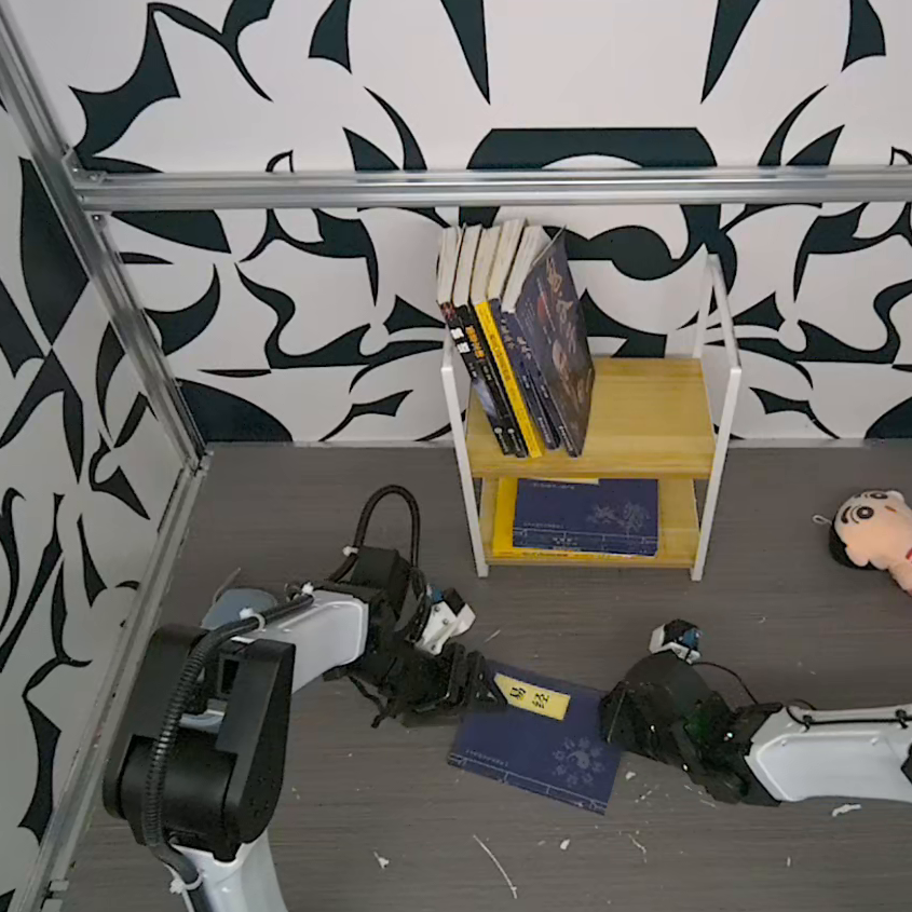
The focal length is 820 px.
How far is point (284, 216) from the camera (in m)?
1.004
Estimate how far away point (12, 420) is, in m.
0.874
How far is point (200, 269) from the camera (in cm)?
105.2
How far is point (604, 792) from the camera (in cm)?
89.2
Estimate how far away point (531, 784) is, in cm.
90.3
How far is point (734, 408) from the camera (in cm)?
84.2
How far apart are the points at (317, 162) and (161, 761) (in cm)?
75.3
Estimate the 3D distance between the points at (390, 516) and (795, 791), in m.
0.493
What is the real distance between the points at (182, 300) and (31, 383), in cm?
24.9
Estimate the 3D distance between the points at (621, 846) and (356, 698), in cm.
32.2
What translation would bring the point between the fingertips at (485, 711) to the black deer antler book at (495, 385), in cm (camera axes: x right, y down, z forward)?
1.7, -35.8, -7.0
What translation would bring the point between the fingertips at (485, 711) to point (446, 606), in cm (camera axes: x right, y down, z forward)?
-4.3, -12.2, -1.3
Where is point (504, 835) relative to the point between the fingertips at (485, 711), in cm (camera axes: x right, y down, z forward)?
2.5, 11.9, -6.0
